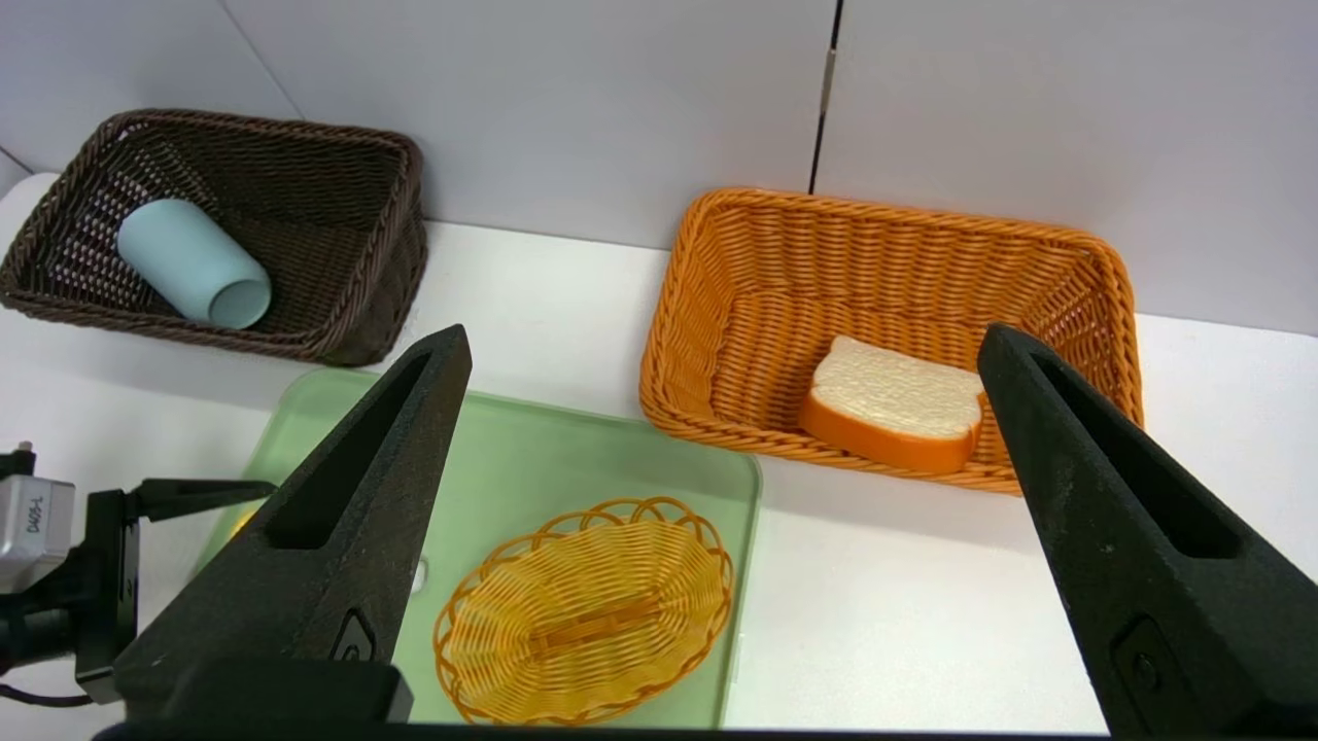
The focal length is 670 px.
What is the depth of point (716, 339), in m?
0.516
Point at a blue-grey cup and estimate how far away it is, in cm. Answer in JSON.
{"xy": [195, 263], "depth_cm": 51.2}
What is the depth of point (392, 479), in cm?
8.5
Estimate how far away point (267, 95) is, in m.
0.515
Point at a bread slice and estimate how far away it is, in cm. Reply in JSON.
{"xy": [890, 418], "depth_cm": 38.0}
